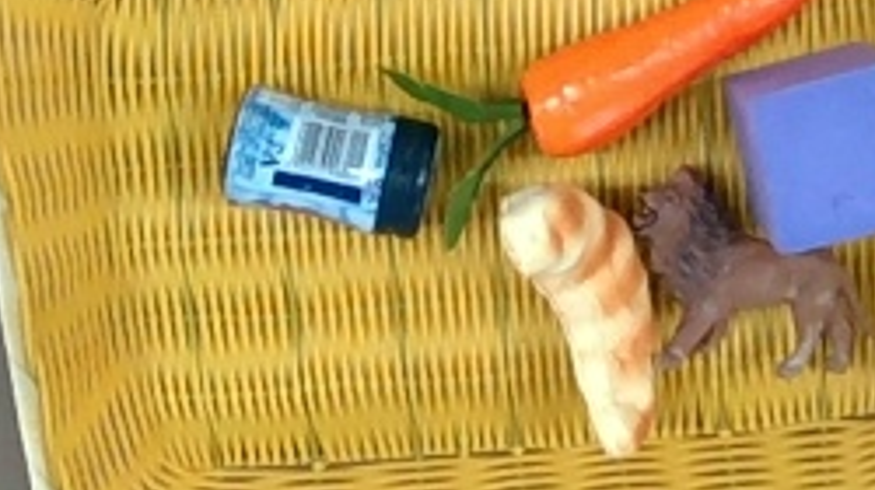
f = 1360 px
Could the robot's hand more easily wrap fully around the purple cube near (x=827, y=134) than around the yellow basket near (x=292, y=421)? Yes
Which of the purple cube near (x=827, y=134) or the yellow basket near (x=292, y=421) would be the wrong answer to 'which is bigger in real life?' The purple cube
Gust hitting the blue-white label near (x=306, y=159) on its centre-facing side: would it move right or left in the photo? Left
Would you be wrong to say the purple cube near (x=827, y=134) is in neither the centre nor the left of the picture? No
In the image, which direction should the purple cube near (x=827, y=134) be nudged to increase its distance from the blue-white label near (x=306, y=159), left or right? Right
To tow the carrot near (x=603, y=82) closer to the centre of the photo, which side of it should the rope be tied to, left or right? Left
